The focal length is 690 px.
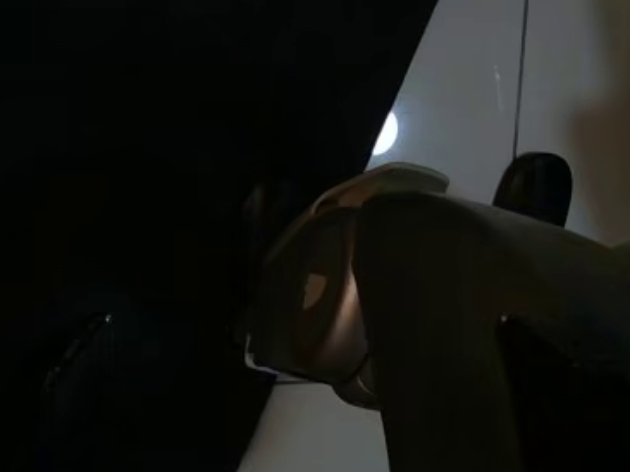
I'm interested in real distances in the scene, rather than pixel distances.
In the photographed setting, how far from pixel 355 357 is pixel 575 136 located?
0.440 metres

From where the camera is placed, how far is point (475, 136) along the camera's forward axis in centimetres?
62.6

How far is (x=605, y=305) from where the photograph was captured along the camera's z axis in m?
0.141

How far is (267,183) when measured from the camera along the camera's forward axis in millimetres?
578

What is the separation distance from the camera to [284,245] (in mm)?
391

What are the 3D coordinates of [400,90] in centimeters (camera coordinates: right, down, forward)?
(7.2, -12.5, 60.5)

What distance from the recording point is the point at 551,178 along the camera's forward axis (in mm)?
615

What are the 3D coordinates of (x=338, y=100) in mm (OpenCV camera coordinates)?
(18, -114, 590)

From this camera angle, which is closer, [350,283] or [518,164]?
[350,283]

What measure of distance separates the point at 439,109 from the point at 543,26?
0.116 metres

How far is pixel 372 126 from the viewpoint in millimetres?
602

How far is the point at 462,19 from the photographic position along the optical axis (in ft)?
2.008

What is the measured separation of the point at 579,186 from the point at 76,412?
0.627 m

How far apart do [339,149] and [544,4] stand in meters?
0.220

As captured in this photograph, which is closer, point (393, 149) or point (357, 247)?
point (357, 247)

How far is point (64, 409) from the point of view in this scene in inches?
3.25

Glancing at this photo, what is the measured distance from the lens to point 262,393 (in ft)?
1.972

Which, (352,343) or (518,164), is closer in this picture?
(352,343)

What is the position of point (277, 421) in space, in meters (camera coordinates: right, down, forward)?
(-0.034, 0.167, 0.614)

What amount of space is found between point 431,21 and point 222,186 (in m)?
0.229

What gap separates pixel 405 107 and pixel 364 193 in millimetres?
317
